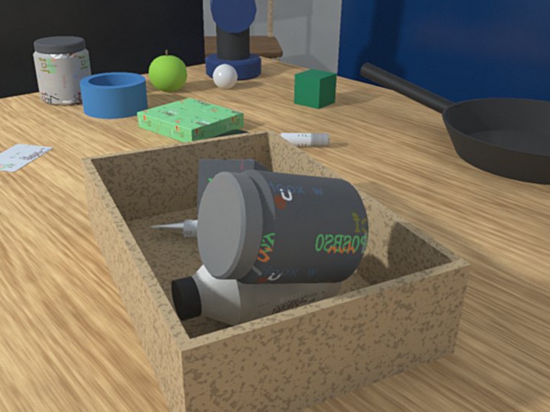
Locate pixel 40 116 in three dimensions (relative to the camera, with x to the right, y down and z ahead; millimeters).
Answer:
(-365, -138, 890)

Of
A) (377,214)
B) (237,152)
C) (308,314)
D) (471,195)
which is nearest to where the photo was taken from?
(308,314)

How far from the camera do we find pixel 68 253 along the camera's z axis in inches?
20.85

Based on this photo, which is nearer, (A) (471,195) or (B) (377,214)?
(B) (377,214)

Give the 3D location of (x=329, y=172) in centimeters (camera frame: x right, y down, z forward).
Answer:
(4.9, -3.0, 51.8)

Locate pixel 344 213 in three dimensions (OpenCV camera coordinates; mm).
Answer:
(44, 5, 365)

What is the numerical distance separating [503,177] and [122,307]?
48.2cm

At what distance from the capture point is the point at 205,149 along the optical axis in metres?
0.588

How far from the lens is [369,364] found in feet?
1.240

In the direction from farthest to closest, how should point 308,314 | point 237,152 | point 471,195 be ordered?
point 471,195, point 237,152, point 308,314

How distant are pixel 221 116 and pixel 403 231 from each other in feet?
1.498

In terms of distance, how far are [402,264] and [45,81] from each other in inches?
28.08

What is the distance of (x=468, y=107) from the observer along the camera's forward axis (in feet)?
2.745

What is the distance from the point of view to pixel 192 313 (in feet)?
1.336

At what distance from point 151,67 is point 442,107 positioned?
1.627 ft

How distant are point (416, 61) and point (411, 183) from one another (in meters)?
0.748

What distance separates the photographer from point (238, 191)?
33.7cm

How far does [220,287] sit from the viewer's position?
40.6 cm

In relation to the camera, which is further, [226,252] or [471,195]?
[471,195]

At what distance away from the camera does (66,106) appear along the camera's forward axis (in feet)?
3.088

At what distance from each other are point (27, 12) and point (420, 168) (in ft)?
2.901

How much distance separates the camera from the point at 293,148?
571 mm
